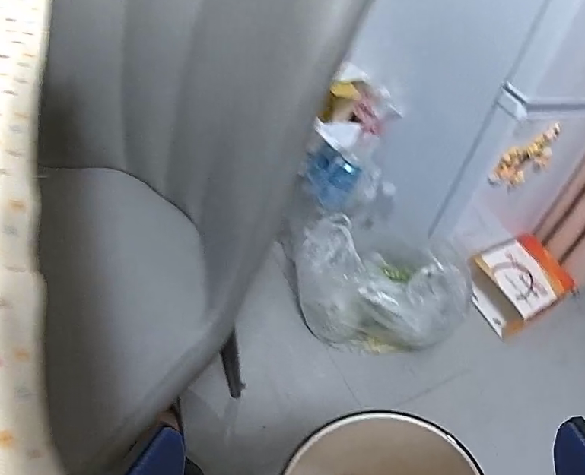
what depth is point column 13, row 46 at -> Approximately 12.3 inches
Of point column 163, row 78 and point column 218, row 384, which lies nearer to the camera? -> Point column 163, row 78
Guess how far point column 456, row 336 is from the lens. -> Approximately 42.8 inches
